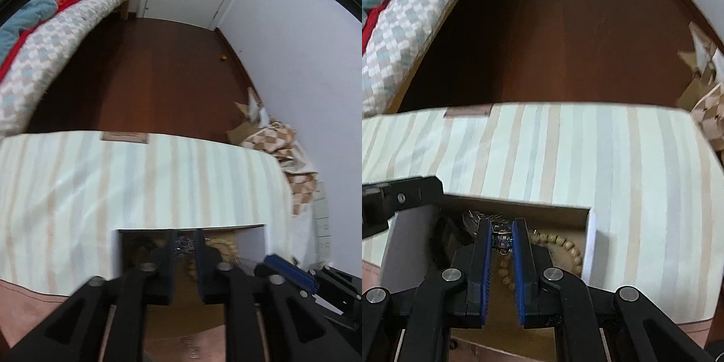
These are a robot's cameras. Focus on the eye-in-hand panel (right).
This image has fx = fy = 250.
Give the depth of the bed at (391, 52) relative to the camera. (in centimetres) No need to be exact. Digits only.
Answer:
44
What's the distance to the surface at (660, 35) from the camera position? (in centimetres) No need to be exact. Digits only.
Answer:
90
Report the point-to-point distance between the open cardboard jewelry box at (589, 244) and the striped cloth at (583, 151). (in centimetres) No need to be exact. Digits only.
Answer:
13
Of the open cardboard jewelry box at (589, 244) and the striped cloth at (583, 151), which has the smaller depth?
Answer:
open cardboard jewelry box
